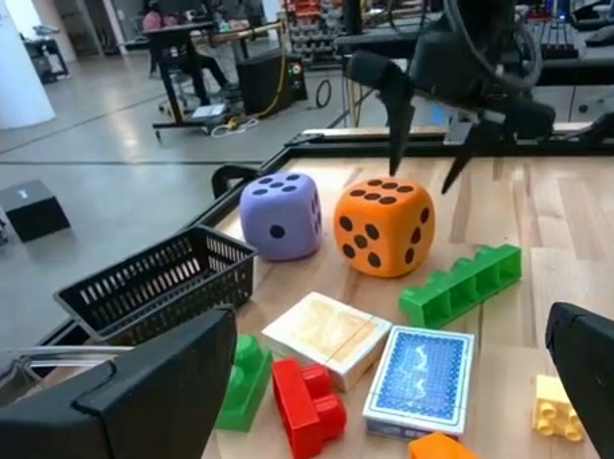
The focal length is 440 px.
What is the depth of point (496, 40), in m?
0.354
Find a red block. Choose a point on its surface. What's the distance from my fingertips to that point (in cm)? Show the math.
Where the fingertips would meet: at (396, 322), depth ≈ 11.0 cm
Red block: at (312, 410), depth ≈ 27.8 cm
Forward = object depth - fingertip depth = 27.8 - 11.0 = 16.8 cm
Right of the fingertips ≈ -3.8 cm
Down from the fingertips ≈ 8.6 cm
Distance = sqrt(forward^2 + right^2 + down^2) = sqrt(16.8^2 + (-3.8)^2 + 8.6^2) = 19.3 cm
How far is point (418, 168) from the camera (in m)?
0.696
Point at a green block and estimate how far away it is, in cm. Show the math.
Location: (434, 302)
Edges: (452, 266), (475, 303)
Span in pixels = sqrt((475 - 452)^2 + (303 - 266)^2) = 44 px
Real span ≈ 3.8 cm
Distance from the camera = focal length * real span / span in pixels = 440 * 3.8 / 44 = 38.0 cm
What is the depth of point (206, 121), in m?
4.042
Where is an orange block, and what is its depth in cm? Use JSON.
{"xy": [383, 212], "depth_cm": 40.9}
